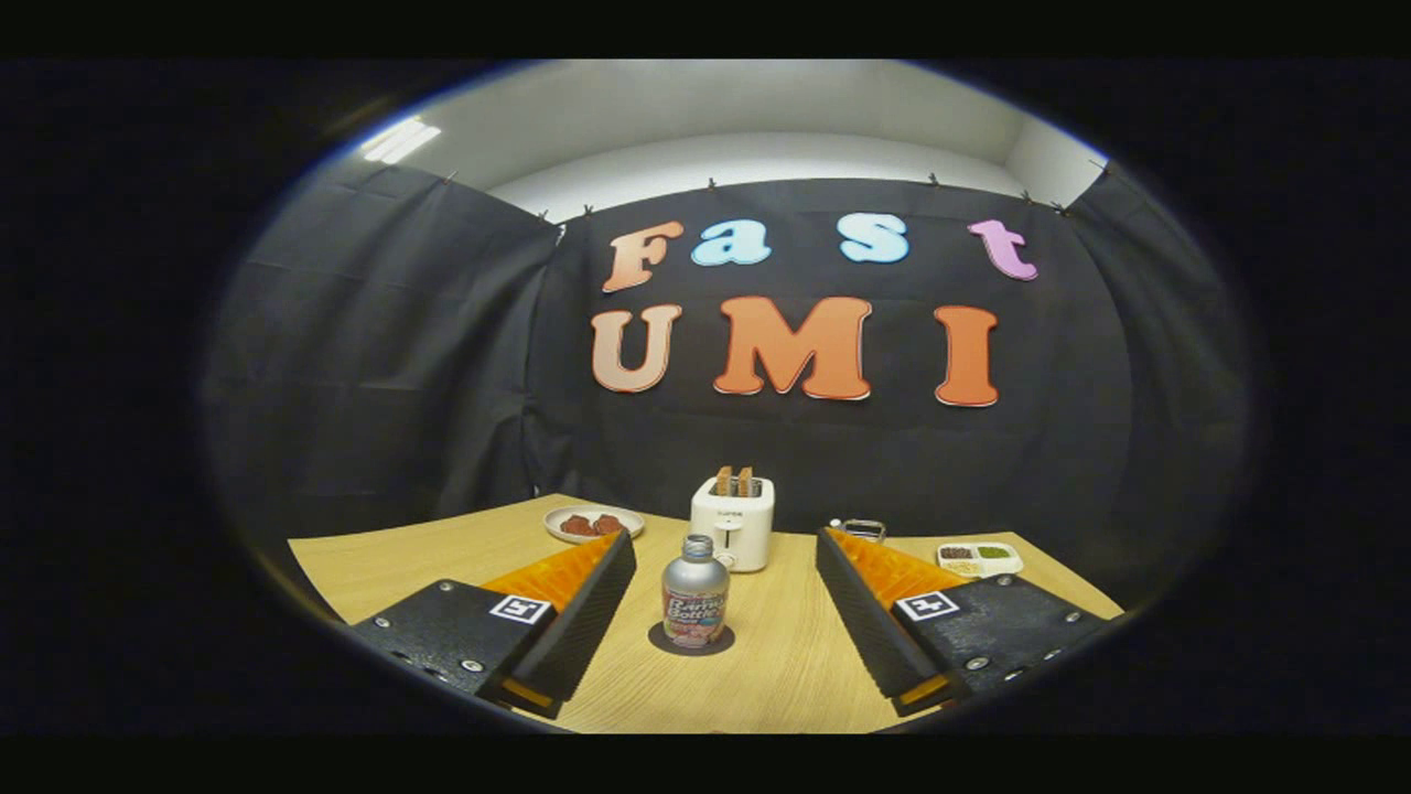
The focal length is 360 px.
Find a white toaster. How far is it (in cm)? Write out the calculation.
Location: (732, 519)
Endpoints: (690, 524), (771, 524)
Span in the image = 771 - 690 = 81 px
True span ≈ 12.4 cm
Distance from the camera = focal length * true span / span in the image = 360 * 12.4 / 81 = 55.1 cm
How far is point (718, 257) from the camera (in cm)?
83.1
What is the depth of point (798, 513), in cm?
78.3
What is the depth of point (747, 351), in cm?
80.8
